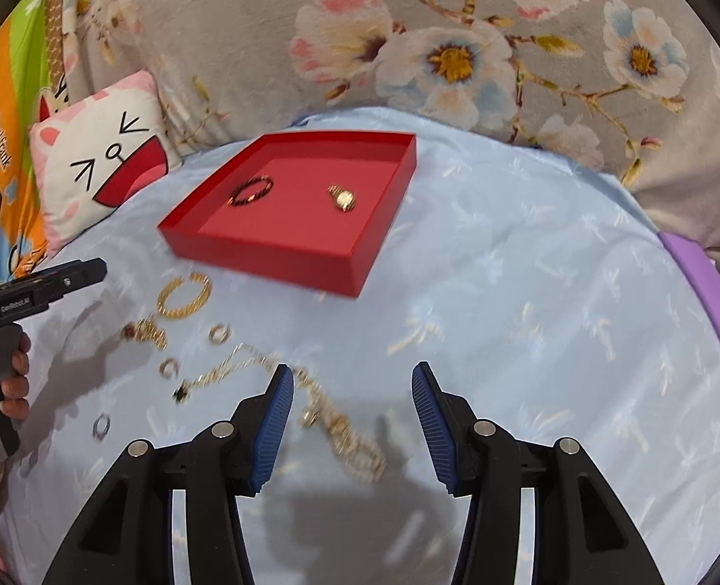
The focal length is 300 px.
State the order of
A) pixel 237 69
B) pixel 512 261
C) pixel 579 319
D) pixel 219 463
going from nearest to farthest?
pixel 219 463, pixel 579 319, pixel 512 261, pixel 237 69

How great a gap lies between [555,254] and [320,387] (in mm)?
269

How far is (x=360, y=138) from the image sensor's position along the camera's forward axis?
1.225ft

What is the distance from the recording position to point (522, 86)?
31.3 cm

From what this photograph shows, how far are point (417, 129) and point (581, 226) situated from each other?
0.273m

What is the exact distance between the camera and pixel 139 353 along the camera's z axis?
8.37 inches

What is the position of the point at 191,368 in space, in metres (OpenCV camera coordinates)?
(-0.133, 0.060, 0.203)

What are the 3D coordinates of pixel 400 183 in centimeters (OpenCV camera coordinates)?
(4.5, -12.0, 31.0)

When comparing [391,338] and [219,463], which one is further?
[391,338]

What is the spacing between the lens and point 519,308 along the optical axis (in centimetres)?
22.6

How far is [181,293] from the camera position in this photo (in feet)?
0.868

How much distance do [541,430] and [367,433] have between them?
0.381ft

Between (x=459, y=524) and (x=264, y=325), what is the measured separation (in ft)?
0.659

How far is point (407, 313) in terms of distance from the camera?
0.764ft

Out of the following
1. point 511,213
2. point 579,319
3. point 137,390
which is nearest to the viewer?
point 137,390

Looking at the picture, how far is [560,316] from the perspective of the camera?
0.705 ft

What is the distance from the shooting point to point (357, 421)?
0.571 feet

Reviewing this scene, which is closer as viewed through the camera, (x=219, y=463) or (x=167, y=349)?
(x=219, y=463)

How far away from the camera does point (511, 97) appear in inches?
13.30

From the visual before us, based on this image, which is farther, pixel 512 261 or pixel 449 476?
pixel 512 261

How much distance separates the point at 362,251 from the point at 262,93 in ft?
1.448

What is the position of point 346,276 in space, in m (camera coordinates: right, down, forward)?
(-0.010, -0.012, 0.228)

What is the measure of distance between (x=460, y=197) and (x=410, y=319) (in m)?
0.189
